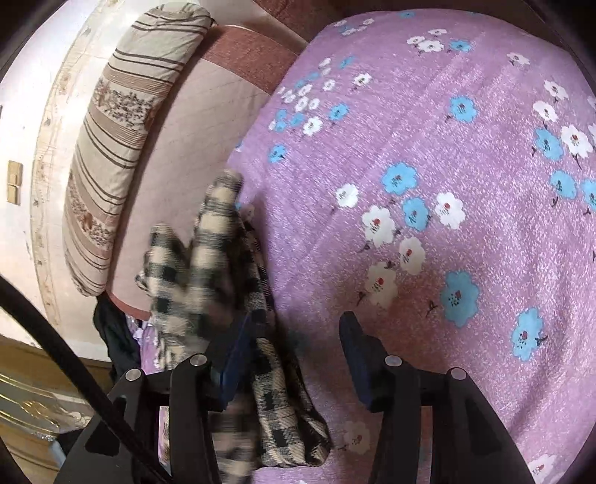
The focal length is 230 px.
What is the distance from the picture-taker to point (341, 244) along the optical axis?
0.522 ft

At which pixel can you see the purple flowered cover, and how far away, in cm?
[428,186], 11.7 cm

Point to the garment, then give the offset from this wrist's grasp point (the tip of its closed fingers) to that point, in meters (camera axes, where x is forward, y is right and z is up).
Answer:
[209, 268], offset (0.034, -0.065, 0.027)

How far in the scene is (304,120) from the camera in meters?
0.221

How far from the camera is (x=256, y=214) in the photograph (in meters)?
0.246

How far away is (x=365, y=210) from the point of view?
0.150 meters

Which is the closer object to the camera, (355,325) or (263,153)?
(355,325)

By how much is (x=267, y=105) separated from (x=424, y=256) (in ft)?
1.151

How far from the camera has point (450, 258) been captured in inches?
4.06

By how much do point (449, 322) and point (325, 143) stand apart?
0.571 ft

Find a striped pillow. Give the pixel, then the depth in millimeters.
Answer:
[119, 123], 277 millimeters

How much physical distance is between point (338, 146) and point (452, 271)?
0.136m

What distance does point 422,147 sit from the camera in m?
0.122

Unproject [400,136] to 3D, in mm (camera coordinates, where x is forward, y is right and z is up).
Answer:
(135, 76, 86)

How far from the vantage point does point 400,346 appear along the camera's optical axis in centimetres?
11.4

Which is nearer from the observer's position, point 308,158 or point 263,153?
point 308,158

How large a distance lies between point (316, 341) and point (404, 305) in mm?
71

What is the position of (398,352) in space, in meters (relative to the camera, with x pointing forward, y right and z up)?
(0.113, 0.060, -0.055)

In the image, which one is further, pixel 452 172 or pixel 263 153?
pixel 263 153

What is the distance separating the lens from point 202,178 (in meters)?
0.397
